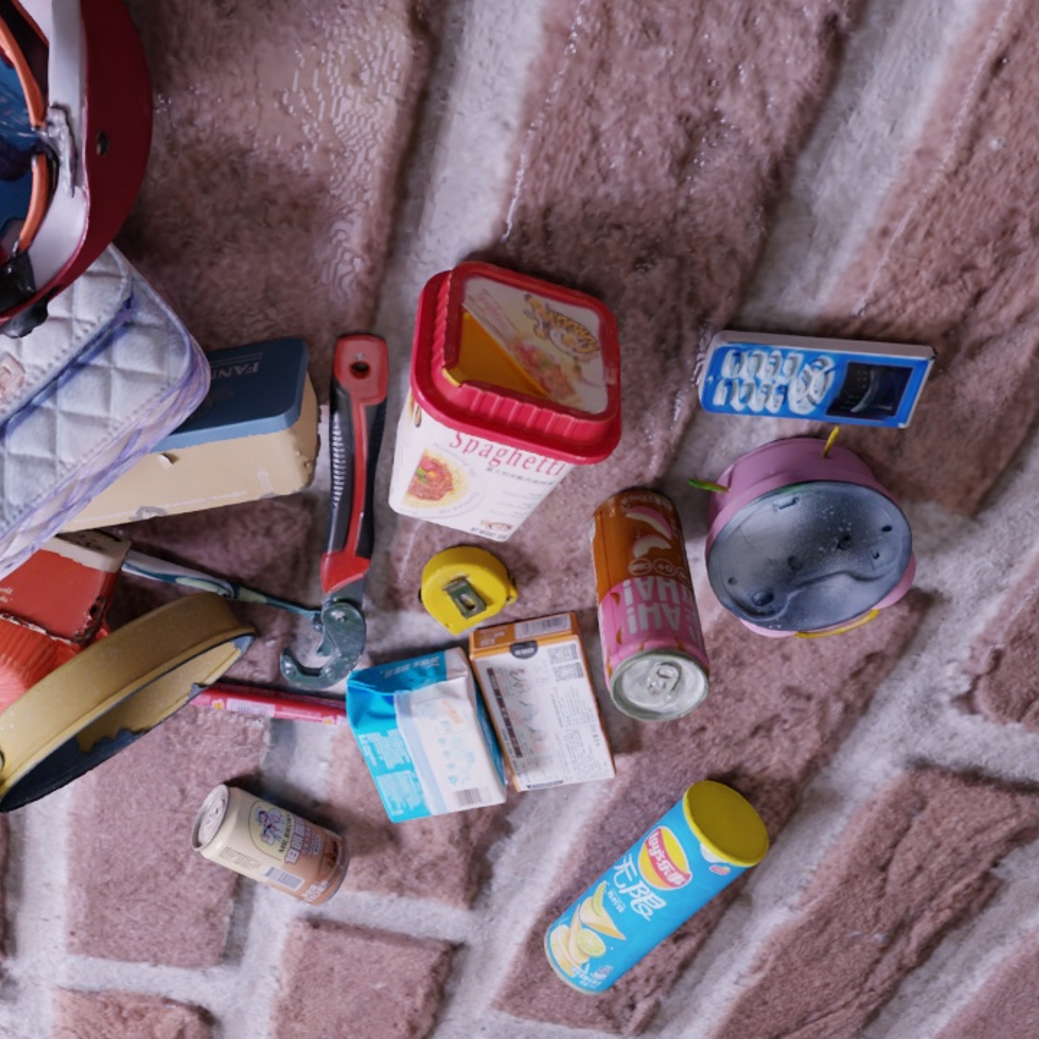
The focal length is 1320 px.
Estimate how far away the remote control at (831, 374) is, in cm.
75.3
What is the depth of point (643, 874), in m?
1.00
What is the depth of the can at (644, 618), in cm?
78.7
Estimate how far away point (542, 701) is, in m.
0.93
